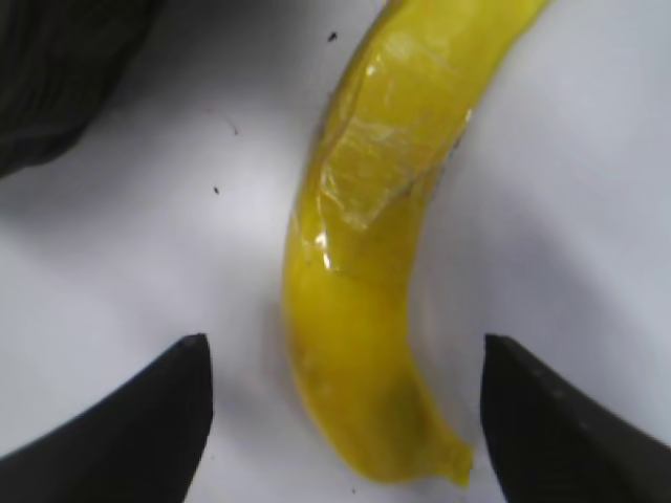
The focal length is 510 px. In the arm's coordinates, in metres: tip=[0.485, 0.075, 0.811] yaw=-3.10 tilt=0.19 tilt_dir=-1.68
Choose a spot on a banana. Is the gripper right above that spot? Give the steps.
Banana: pixel (425, 63)
Going straight down, the gripper lands at: (342, 340)
Offset right in the picture ≈ 0.021 m
Offset up in the picture ≈ 0.077 m
Picture right, in the arm's axes = (cos(yaw), sin(yaw)) = (cos(-3.10), sin(-3.10)) = (-0.999, -0.042)
Picture up, in the arm's axes = (-sin(yaw), cos(yaw)) = (0.042, -0.999)
Move = offset right × picture right + offset up × picture up = 0.021 × (-0.999, -0.042) + 0.077 × (0.042, -0.999) = (-0.018, -0.078) m
Target = tip + move = (0.485, 0.075) + (-0.018, -0.078) = (0.467, -0.003) m
Distance to move = √((-0.018)² + (-0.078)²) = 0.080 m
Lined up (within 0.02 m)? 0.080 ≥ 0.02, so no
